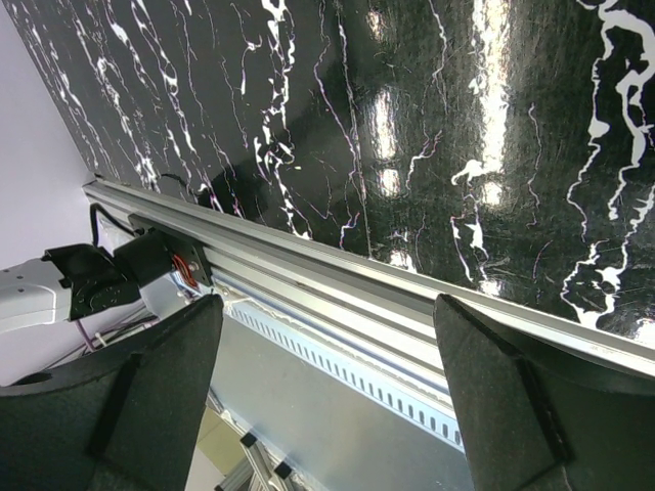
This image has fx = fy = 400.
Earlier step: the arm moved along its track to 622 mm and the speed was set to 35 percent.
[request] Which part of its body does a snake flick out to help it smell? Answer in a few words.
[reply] Its forked tongue
[request] Estimate the distance from the camera to the spot at pixel x=111, y=76.
[reply] 16.9 in
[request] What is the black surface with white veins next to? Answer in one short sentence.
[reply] It is next to a long silver metal rail.
[request] What's the camera's distance to the rail at x=409, y=297?
[reply] 11.3 in
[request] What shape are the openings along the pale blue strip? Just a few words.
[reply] Small narrow slots
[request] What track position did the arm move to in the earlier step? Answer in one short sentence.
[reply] The arm moved to 622 mm along its track.
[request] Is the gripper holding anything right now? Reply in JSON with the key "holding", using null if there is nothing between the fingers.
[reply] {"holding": null}
[request] Where along the depth axis is the spot at pixel x=168, y=104, counting from the camera?
[reply] 14.8 in
